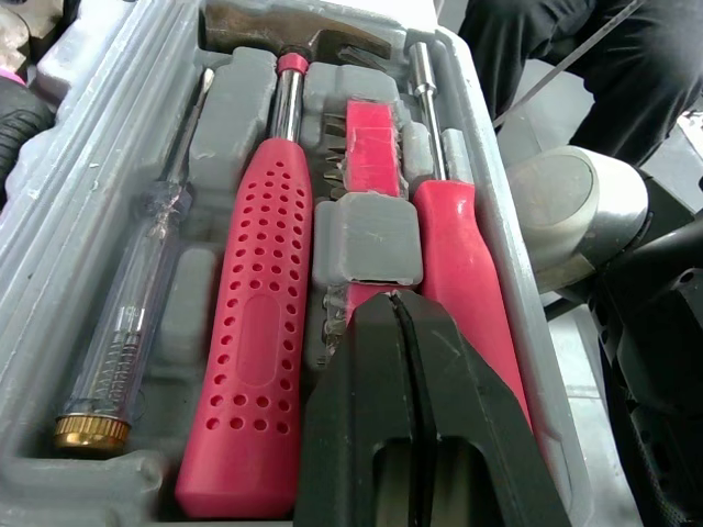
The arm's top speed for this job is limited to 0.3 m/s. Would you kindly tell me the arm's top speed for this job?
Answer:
0.3 m/s
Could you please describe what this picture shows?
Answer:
A dark gripper reaches over an open grey plastic case holding several hand tools, some with pinkish-red handles.
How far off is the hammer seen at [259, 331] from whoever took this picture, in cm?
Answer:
~9.0 cm.
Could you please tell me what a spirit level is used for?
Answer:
It is used to check whether a surface is horizontal or vertical.
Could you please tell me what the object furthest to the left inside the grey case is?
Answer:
It is a screwdriver with a clear handle and a brass-coloured end cap.
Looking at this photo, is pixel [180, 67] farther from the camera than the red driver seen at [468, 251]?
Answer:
Yes.
